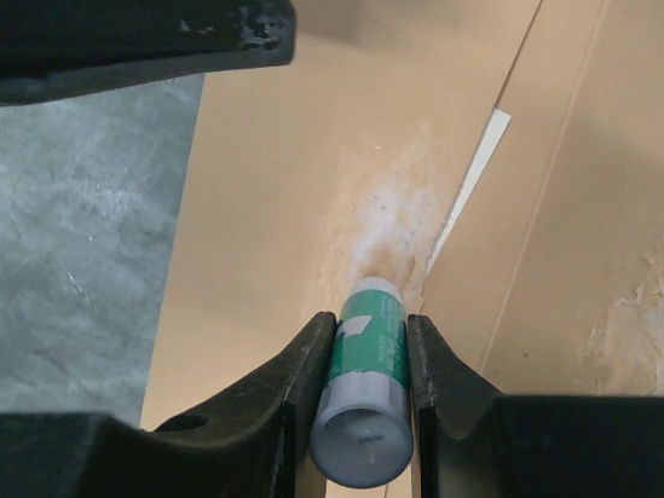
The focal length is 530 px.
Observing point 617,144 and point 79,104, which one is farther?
point 79,104

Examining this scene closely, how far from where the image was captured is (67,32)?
80mm

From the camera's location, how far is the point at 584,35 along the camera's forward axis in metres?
0.147

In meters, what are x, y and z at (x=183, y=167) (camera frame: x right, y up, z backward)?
(-0.048, 0.027, -0.180)

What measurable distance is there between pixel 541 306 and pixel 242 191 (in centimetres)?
10.4

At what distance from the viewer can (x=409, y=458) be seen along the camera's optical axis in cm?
10.0

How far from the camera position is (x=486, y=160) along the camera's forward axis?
0.518ft

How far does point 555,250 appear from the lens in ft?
0.523

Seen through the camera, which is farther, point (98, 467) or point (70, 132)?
point (70, 132)

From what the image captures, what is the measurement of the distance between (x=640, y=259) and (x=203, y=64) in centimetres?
13.7

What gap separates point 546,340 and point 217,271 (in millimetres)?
112

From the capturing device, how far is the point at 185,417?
7.8cm

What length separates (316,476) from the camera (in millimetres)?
109

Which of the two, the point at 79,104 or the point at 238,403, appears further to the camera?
the point at 79,104

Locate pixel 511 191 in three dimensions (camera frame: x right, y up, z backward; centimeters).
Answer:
(5.6, 1.8, -15.8)

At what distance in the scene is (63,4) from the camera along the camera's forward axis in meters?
0.080

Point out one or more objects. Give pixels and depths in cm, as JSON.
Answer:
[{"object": "green-and-white glue stick", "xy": [367, 370], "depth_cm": 10.9}]

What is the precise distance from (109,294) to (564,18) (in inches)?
6.84
